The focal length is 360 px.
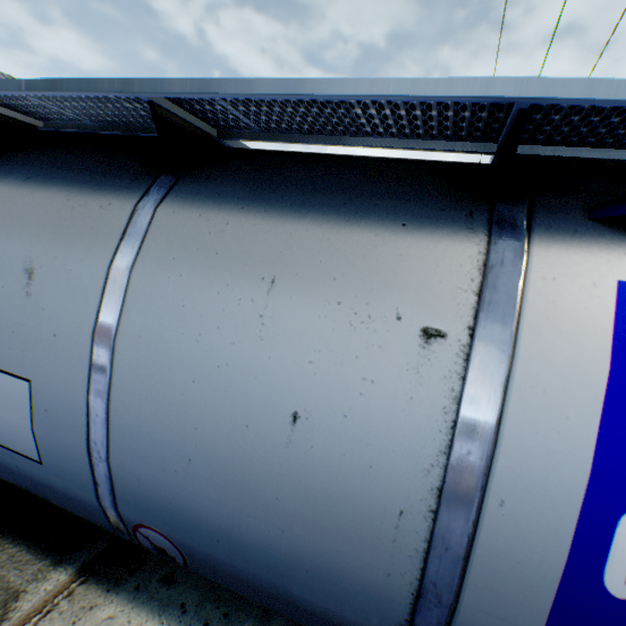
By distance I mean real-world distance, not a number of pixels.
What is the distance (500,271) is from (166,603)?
2.79 meters

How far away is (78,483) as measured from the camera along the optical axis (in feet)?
6.49

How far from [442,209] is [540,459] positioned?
0.95 metres

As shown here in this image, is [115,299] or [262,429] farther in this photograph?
[115,299]

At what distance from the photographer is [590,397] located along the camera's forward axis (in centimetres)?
112

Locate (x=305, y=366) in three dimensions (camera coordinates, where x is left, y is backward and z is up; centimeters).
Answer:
(3, -140, -21)

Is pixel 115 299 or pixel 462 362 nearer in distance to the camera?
pixel 462 362

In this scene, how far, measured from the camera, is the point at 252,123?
1.94m

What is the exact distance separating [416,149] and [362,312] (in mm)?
1015

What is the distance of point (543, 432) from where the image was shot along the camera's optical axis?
1.15 meters

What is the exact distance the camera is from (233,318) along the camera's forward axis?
1518 millimetres

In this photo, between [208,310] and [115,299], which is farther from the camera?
[115,299]

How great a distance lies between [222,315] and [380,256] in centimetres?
69

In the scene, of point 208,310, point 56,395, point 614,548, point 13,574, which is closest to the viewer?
point 614,548

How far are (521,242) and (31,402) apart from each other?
2430mm

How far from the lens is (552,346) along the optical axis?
116 cm

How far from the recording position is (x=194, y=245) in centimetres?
165

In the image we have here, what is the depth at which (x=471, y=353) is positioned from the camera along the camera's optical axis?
4.04ft

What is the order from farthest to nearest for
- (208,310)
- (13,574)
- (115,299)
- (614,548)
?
1. (13,574)
2. (115,299)
3. (208,310)
4. (614,548)

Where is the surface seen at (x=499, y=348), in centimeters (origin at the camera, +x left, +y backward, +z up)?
(-63, -121, -12)

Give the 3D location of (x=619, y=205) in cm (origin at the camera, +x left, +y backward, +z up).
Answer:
(-109, -127, 38)

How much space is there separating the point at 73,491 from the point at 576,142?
3053 millimetres

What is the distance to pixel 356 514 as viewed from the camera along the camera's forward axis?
137 centimetres
